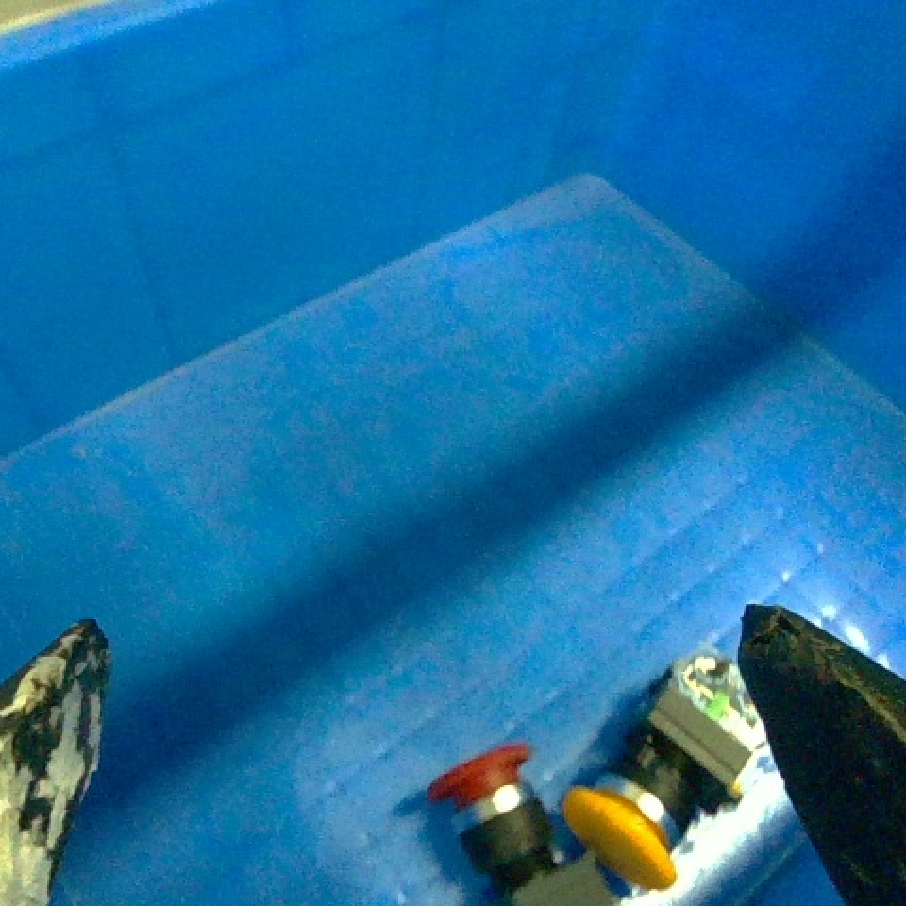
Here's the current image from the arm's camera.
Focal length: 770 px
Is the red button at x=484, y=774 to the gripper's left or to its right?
right
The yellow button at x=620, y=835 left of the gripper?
No
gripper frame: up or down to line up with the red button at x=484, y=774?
down
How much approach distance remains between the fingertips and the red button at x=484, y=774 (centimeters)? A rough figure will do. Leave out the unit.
8
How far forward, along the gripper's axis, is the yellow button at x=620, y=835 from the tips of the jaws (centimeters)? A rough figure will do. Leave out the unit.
6
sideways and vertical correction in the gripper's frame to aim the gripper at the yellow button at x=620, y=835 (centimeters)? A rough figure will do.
right: 7 / down: 14
